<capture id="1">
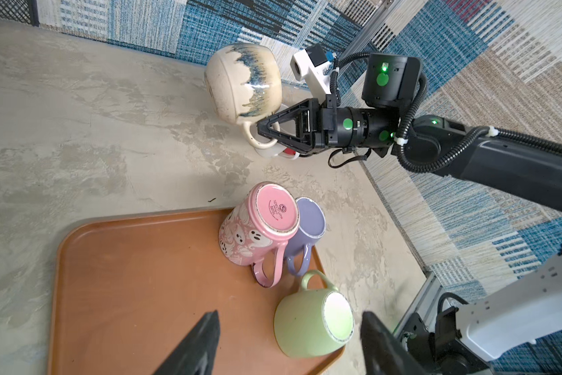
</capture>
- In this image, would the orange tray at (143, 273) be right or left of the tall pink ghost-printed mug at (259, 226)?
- left
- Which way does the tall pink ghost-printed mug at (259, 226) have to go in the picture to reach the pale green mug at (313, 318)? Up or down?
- down
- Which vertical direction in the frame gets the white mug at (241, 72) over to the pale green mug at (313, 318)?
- down
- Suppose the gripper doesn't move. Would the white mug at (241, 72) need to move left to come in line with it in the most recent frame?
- no
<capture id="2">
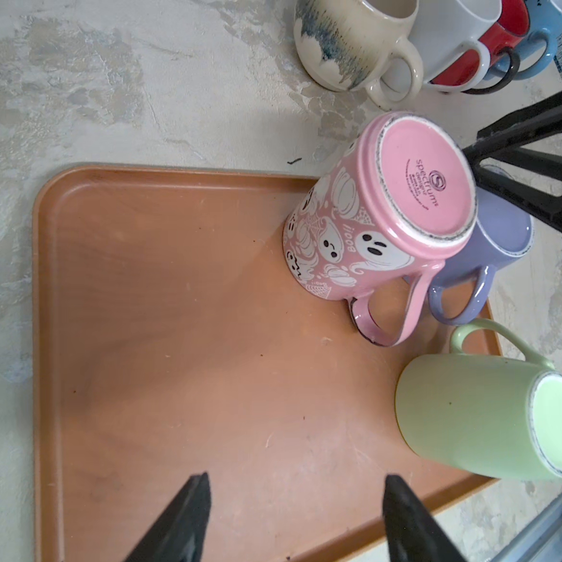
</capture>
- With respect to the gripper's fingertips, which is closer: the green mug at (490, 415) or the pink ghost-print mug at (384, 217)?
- the pink ghost-print mug
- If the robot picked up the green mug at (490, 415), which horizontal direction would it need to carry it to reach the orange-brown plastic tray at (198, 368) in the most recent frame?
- left
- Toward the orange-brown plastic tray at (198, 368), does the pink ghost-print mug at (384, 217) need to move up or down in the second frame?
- down
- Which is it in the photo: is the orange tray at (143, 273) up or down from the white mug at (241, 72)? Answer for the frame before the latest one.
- down
